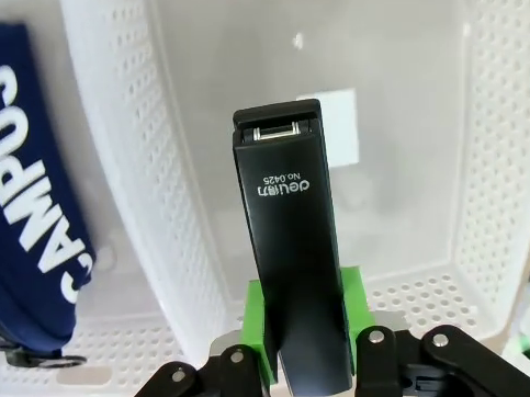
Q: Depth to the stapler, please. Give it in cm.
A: 12.4
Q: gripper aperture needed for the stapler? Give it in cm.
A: 2.7
